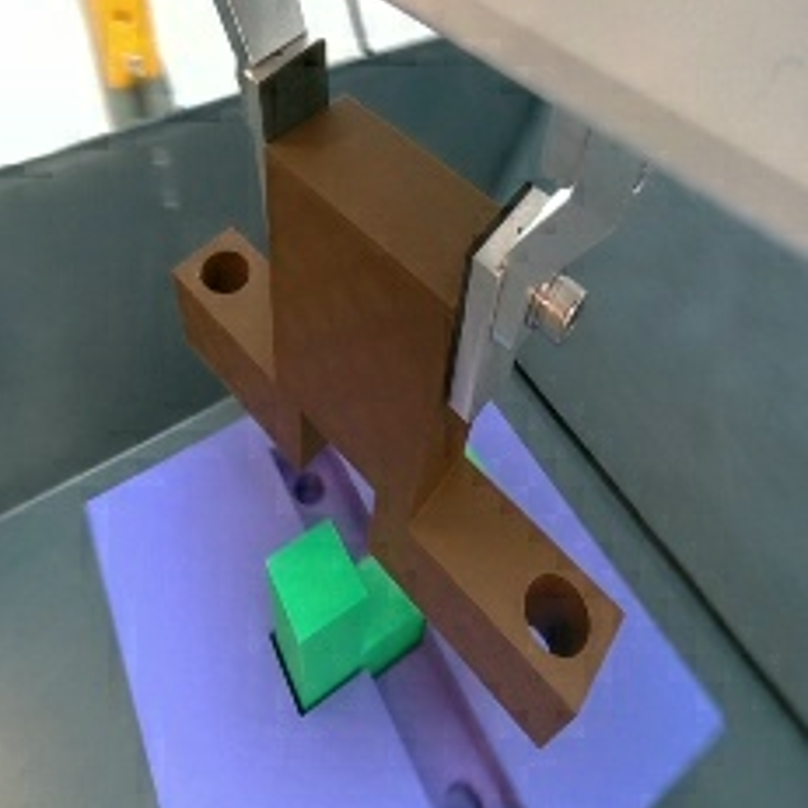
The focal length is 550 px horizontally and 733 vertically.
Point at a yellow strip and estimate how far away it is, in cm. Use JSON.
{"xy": [124, 26], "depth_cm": 32.1}
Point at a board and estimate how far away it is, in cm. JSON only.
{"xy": [194, 641], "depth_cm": 25.5}
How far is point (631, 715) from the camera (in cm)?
24.6
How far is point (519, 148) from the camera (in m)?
0.443
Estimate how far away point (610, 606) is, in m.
0.161
